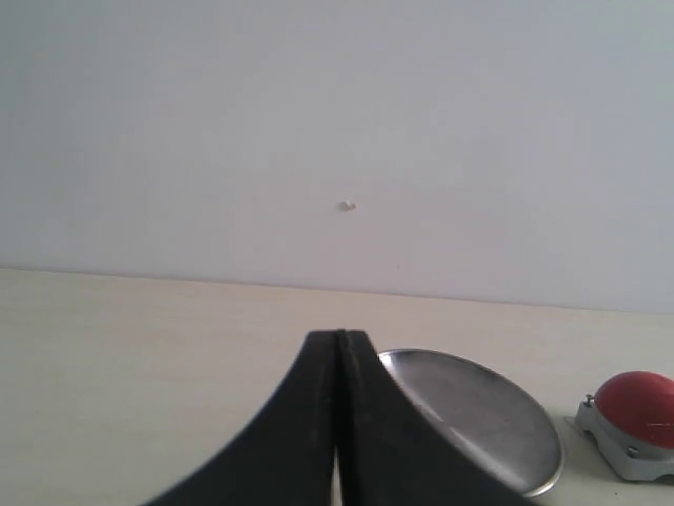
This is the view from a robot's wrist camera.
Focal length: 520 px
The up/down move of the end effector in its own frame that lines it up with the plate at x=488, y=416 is 27.6cm down.
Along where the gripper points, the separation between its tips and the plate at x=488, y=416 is 31.0cm.
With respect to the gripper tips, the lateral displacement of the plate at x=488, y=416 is 14.7cm to the right.
